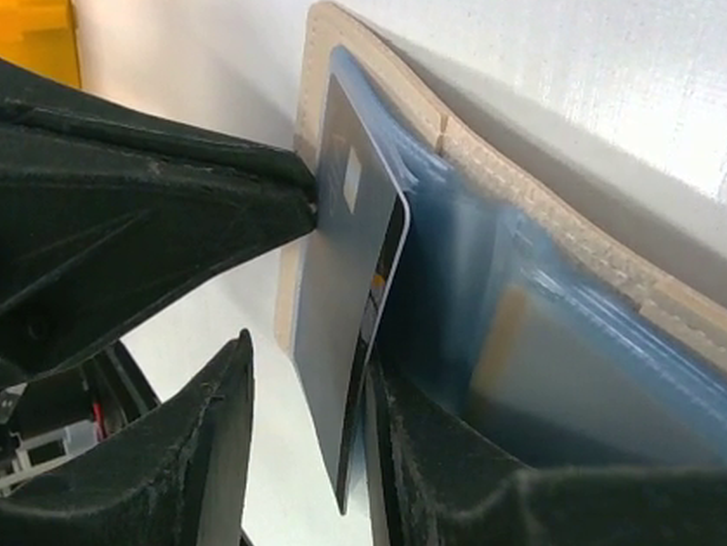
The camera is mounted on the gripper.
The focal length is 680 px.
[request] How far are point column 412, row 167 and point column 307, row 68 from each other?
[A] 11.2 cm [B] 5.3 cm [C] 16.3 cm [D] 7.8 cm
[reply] B
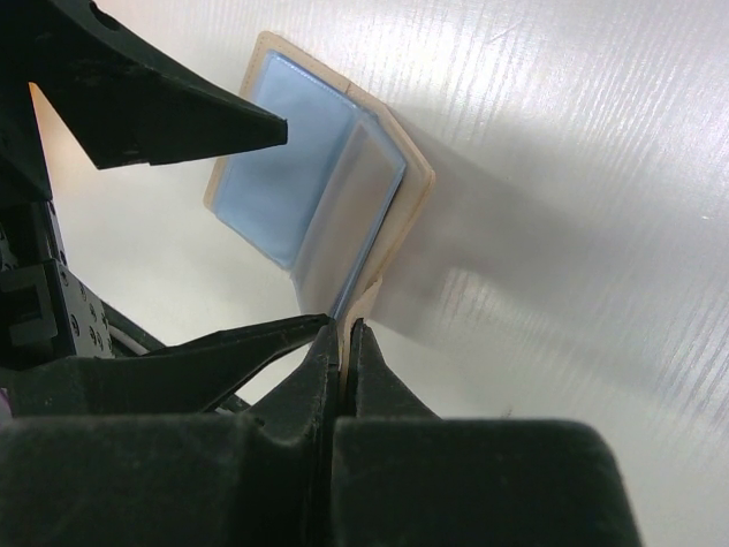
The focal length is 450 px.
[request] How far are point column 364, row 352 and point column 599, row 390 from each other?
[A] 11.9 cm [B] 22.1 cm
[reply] A
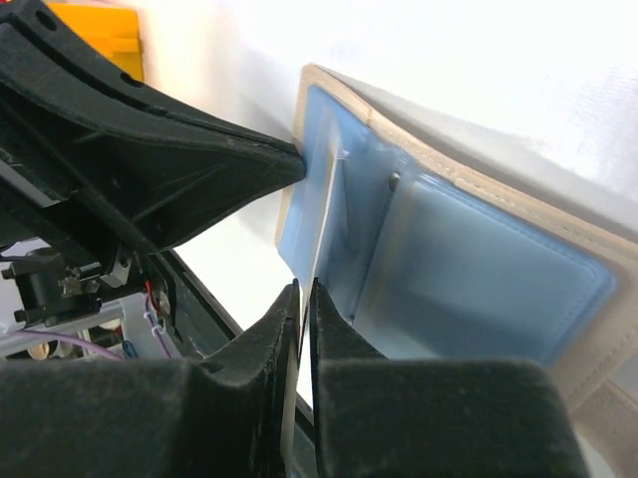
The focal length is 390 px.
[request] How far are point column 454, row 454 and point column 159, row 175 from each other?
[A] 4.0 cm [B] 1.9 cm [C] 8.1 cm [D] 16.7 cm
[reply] D
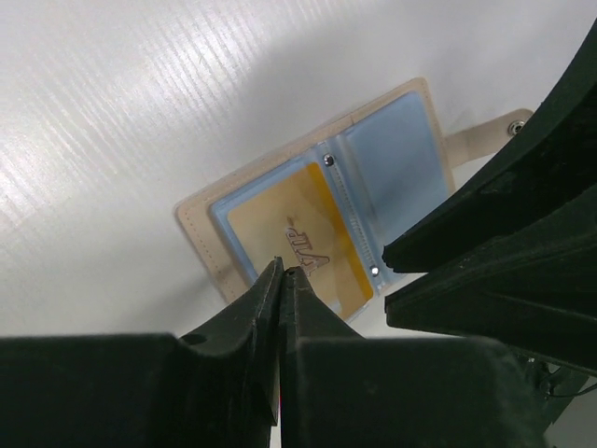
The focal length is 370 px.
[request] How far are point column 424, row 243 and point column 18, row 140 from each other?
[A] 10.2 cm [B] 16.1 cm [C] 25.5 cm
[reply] B
